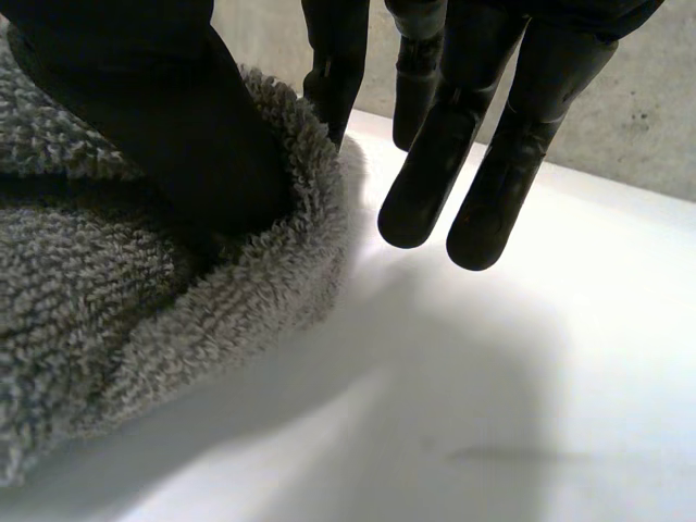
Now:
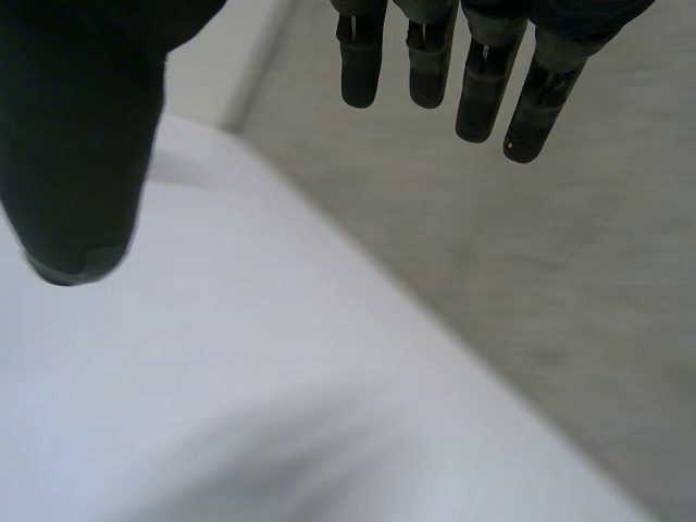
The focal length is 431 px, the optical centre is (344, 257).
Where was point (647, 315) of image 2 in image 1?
out of view
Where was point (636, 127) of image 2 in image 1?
out of view
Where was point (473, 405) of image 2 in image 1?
[586, 192]
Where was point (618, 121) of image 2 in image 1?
out of view
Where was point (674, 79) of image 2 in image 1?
out of view
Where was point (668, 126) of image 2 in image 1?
out of view
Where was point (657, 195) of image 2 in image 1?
out of view
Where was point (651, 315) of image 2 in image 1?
out of view
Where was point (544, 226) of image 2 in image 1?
out of view
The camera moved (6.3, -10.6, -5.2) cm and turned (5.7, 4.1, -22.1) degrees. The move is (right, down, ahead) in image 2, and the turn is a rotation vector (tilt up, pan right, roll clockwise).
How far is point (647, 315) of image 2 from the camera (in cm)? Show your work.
In image 1: out of view, so can't triangulate
Depth by eye ≈ 50.8 cm
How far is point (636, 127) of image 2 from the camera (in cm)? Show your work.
In image 1: out of view, so can't triangulate
Depth by eye ≈ 51.6 cm
